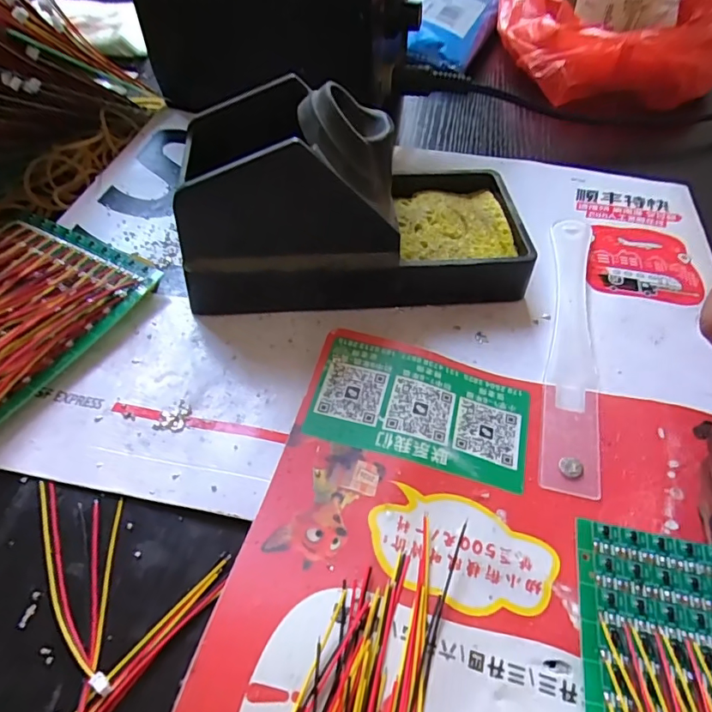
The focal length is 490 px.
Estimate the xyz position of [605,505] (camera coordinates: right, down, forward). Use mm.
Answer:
(85, 51, 166)

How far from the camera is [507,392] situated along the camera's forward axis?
19.4 centimetres

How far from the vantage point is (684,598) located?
0.146 metres

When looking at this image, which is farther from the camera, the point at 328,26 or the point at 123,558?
the point at 328,26

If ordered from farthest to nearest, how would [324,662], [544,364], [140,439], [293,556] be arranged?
[544,364], [140,439], [293,556], [324,662]

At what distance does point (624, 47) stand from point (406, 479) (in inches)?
13.30

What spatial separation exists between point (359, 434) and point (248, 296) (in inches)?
3.13

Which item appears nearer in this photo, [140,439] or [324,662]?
[324,662]

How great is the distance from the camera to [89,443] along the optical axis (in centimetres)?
17.5

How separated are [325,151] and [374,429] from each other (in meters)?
0.102

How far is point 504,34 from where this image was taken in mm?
379

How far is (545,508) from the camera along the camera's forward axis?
0.544 feet

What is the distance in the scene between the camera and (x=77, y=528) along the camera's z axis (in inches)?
6.24

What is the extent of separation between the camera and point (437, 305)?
0.226 meters

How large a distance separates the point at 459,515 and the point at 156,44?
31.2 centimetres

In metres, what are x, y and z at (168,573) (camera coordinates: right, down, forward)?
(-0.059, 0.068, 0.152)

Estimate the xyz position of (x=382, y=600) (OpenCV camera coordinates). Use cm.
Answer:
(0.8, 7.1, 14.1)

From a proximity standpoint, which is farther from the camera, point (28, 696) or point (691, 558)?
point (691, 558)

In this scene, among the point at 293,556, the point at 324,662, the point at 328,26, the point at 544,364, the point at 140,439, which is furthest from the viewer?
the point at 328,26

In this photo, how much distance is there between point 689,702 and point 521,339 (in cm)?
13.2

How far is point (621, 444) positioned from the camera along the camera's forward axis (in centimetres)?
17.8

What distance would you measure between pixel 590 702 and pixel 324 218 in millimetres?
176

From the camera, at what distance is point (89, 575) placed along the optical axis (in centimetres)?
15.0
